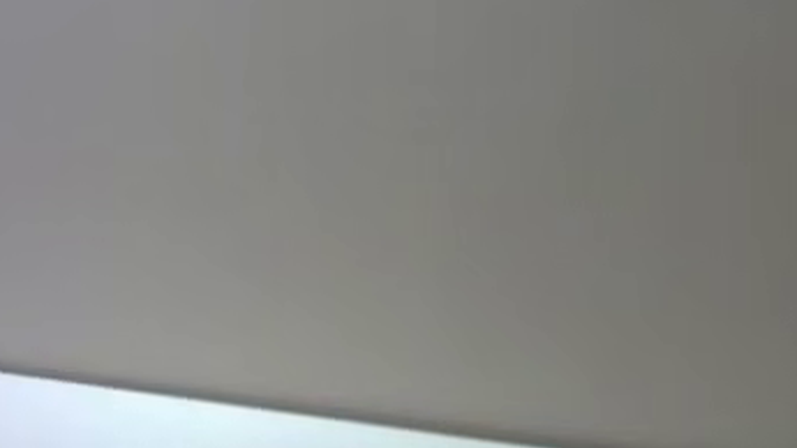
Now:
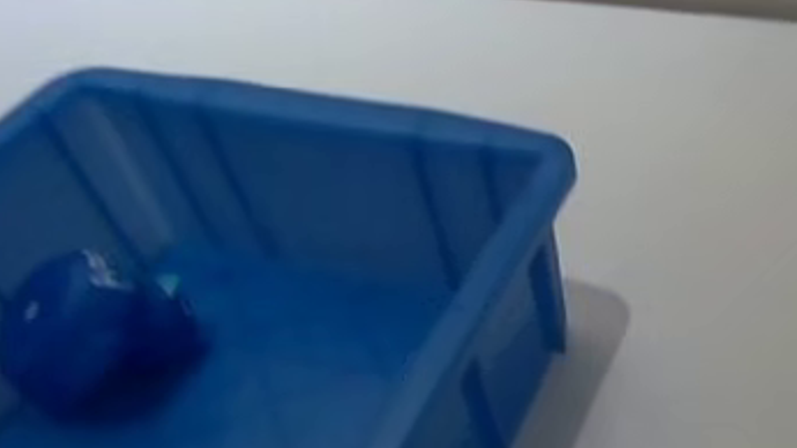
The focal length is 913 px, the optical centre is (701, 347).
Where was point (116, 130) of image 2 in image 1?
out of view
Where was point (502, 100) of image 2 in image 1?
out of view
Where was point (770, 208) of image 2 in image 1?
out of view
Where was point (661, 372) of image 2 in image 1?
out of view
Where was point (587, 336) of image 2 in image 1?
out of view
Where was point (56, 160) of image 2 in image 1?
out of view
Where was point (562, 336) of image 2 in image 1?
out of view
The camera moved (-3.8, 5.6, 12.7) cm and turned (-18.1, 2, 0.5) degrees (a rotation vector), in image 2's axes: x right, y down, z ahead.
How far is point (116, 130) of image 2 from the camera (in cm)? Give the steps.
Same point in image 1: out of view, so can't triangulate
Depth ≈ 30.1 cm
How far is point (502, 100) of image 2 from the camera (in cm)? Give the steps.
Same point in image 1: out of view, so can't triangulate
Depth ≈ 40.7 cm
